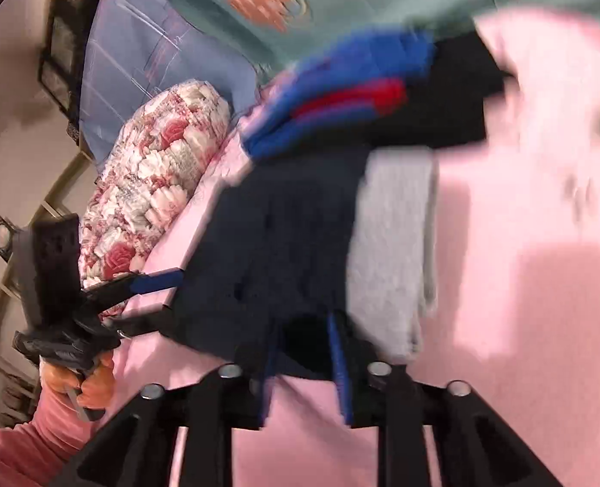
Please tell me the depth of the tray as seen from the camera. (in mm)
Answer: not in the image
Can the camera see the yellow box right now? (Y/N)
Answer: N
